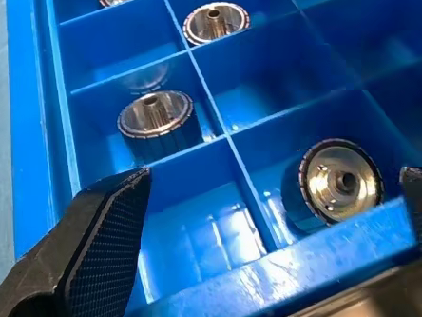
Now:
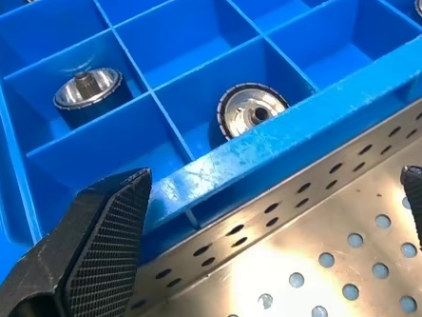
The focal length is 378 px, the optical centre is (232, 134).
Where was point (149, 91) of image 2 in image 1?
[225, 134]
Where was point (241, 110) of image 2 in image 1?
[325, 170]
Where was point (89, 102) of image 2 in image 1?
[156, 133]
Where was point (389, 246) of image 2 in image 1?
out of view
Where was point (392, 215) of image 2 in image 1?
out of view
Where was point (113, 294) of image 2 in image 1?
on the gripper
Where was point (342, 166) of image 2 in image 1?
out of view
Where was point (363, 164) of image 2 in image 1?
out of view
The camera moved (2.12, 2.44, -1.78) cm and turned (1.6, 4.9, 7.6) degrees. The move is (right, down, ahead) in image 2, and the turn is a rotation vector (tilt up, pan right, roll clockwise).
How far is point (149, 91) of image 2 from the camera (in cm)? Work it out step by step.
Match in image 1: (225, 134)
Lens distortion: small
With the camera's turn undone = (225, 134) rotated by (-1.6, -4.9, -7.6) degrees = (193, 148)
Parallax in y = 148 - 91 = 57 px
Pixels from centre = 148 - 134 = 14 px
Depth = (focal length · move down - pixels from centre · move ahead) / parallax = (378 · 2.44 - 14 · (-1.78)) / 57 = (922.32 - (-24.92)) / 57 = 947.24 / 57 = 16.6 cm
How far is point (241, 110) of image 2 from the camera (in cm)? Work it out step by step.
Match in image 1: (325, 170)
Lens distortion: small
With the camera's turn undone = (325, 170) rotated by (-1.6, -4.9, -7.6) degrees = (296, 170)
Parallax in y = 170 - 110 = 60 px
Pixels from centre = 170 - 134 = 36 px
Depth = (focal length · move down - pixels from centre · move ahead) / parallax = (378 · 2.44 - 36 · (-1.78)) / 60 = (922.32 - (-64.08)) / 60 = 986.4 / 60 = 16.4 cm
